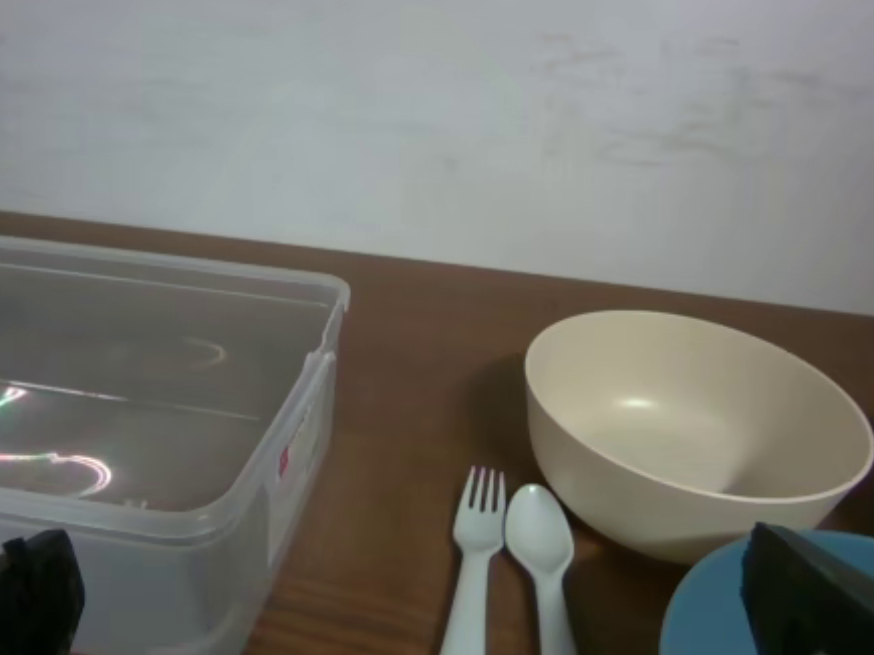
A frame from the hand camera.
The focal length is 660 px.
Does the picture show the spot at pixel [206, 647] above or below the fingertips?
In the picture, the spot at pixel [206, 647] is below the fingertips.

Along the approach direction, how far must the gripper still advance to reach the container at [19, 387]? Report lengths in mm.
289 mm.

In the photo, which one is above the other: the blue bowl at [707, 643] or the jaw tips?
The jaw tips appear above the blue bowl at [707, 643] in the photo.

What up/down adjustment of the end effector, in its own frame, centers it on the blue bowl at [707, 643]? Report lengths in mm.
The up/down offset of the blue bowl at [707, 643] from the tool axis, in the gripper's frame, is 124 mm down.

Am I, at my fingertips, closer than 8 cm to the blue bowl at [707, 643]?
no

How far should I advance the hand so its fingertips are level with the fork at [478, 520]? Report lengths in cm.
Approximately 18.6 cm.

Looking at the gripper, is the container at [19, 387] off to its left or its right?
Looks like left.

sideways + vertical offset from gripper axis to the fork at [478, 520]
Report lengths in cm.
Aligning the claw with the fork at [478, 520] in the tool frame takes 4.1 cm right and 15.4 cm down.

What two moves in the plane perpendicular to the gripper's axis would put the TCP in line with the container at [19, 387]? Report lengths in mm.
It's 243 mm left and 138 mm down in the gripper's frame.

